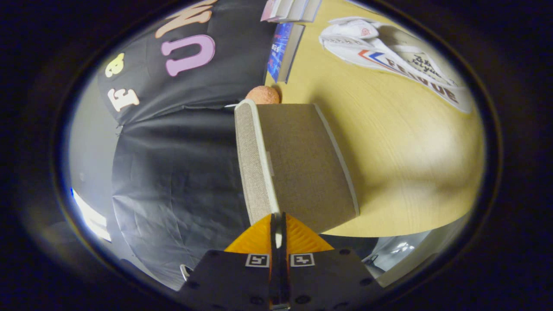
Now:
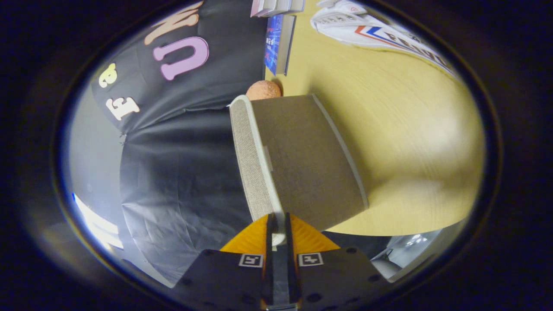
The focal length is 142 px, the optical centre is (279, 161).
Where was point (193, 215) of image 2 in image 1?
[185, 212]
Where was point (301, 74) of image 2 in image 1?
[302, 84]
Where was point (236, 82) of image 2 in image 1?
[236, 84]
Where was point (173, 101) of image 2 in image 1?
[173, 98]
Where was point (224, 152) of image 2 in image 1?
[219, 152]
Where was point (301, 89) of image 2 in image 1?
[302, 98]
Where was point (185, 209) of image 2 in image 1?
[177, 206]
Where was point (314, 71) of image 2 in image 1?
[316, 83]
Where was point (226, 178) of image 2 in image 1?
[219, 177]
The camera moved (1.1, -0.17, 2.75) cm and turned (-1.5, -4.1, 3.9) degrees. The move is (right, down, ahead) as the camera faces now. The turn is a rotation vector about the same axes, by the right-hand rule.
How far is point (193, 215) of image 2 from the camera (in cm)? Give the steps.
Match in image 1: (185, 212)
Lens distortion: too large to triangulate
Depth ≈ 54.8 cm
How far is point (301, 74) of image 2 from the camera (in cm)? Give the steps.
Match in image 1: (302, 84)
Lens distortion: too large to triangulate
Depth ≈ 28.9 cm
